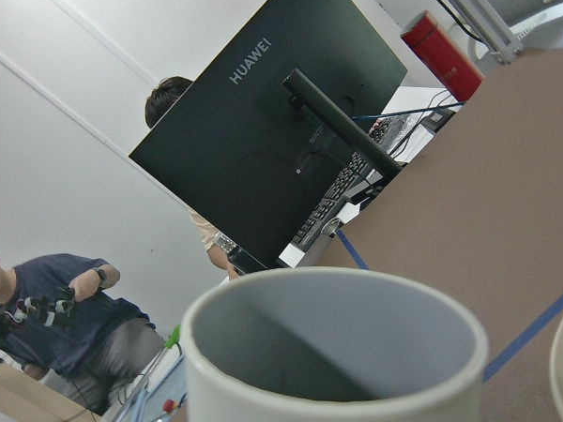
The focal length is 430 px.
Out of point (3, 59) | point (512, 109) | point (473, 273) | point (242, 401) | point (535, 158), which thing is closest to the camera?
point (242, 401)

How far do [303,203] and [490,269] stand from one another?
0.439 meters

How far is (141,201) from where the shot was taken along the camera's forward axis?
2577 mm

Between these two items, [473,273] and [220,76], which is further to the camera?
[220,76]

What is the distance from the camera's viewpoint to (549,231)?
0.393 metres

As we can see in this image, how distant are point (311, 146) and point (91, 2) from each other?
2.022 metres

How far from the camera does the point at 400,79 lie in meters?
0.931

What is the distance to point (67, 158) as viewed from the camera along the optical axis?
8.051ft

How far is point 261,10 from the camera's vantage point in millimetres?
784

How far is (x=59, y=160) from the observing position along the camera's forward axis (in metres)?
2.450

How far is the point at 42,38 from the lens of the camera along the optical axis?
227.1cm

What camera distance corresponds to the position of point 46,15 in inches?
88.39

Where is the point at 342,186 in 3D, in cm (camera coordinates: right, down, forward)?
(15.8, -6.4, 111.4)

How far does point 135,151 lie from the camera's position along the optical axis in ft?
2.312

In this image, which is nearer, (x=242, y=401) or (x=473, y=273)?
(x=242, y=401)

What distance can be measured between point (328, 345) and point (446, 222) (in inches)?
16.23

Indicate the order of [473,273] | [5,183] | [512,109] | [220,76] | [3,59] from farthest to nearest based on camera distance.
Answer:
[5,183] > [3,59] > [220,76] > [512,109] > [473,273]

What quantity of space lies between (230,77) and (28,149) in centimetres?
210.4

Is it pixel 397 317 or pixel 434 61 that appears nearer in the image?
pixel 397 317

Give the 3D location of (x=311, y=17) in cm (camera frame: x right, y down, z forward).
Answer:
(5.8, -37.1, 82.9)

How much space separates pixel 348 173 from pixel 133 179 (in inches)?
68.50

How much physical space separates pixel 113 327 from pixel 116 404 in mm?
390

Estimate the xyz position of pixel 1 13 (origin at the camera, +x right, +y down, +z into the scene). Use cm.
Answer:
(-142.3, -100.4, 220.8)
